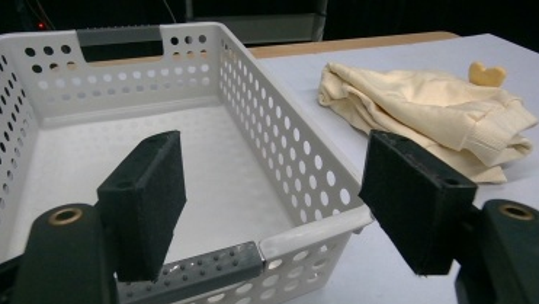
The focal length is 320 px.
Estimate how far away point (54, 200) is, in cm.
24.5
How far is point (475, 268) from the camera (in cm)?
7.1
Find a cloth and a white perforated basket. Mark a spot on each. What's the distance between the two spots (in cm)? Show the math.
Cloth: pixel (465, 120), depth: about 26.1 cm
White perforated basket: pixel (54, 112), depth: about 32.3 cm
Gap across the image: about 38.4 cm
Depth gap = 32.3 - 26.1 = 6.2 cm
Total distance = sqrt(gap across the image^2 + depth gap^2) = sqrt(38.4^2 + 6.2^2) = 38.9 cm
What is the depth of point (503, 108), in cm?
30.0
